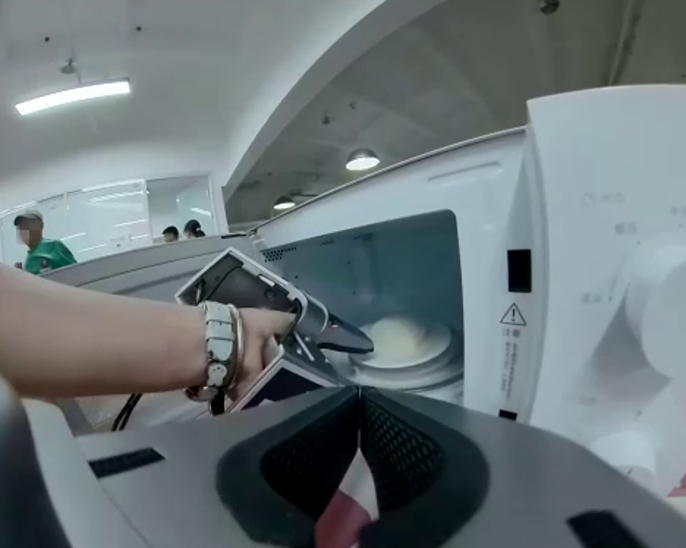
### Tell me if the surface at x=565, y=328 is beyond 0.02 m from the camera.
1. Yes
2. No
1

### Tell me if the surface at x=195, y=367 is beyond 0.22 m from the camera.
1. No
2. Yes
1

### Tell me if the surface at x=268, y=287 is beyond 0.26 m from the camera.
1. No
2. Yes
1

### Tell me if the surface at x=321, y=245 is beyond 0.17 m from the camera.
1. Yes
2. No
1

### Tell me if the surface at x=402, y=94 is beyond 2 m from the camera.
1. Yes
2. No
1

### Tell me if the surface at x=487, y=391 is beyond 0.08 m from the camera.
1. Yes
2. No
1

